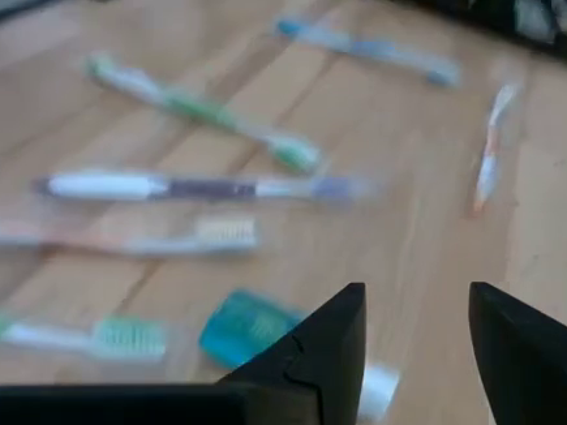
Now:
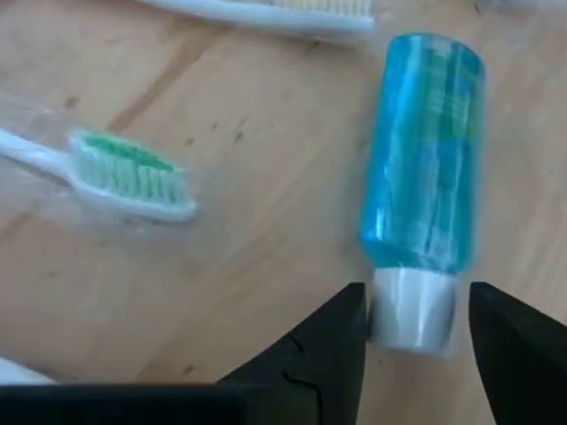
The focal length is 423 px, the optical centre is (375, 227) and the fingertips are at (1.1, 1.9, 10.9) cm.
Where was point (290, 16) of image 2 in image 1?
[207, 246]
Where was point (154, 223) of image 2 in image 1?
[140, 368]
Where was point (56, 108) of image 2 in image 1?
[75, 317]
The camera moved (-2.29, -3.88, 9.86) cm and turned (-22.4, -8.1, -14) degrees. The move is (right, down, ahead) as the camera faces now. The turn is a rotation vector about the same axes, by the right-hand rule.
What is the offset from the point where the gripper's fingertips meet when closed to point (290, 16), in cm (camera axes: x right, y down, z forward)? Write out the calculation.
Same point in image 1: (207, 246)
Lens distortion: small, but the parallax is too slight for a reliable depth
Depth ≈ 13.2 cm
Right of the camera = (x − centre x) × depth / focal length = (290 − 375) × 13.2 / 423 = -2.7 cm
Down from the camera = (y − centre y) × depth / focal length = (16 − 227) × 13.2 / 423 = -6.6 cm
Offset = (right, down, depth) − fingertips = (-2.7, -6.6, 13.2) − (1.1, 1.9, 10.9) = (-3.8, -8.5, 2.3) cm
Between the fingers? no
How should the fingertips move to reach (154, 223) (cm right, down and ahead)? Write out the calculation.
Same point in image 1: (140, 368)
Lens distortion: small
Without the rotation = (140, 368) rotated by (22.4, 8.1, 14) degrees = (213, 147)
Shift in y = 147 − 223 = -76 px
Pixels from centre = 147 − 227 = -80 px
Depth = (focal length × move down − pixels from centre × move ahead) / shift = (423 × (-3.88) − (-80) × 9.86) / (-76) = (-1641.24 − (-788.8)) / (-76) = -852.44 / (-76) = 11.2 cm
Right of the camera = (x − centre x) × depth / focal length = (154 − 375) × 11.2 / 423 = -5.9 cm
Down from the camera = (y − centre y) × depth / focal length = (223 − 227) × 11.2 / 423 = -0.1 cm
Offset = (right, down, depth) − fingertips = (-5.9, -0.1, 11.2) − (1.1, 1.9, 10.9) = (-7.0, -2.0, 0.3) cm
Between the fingers? no
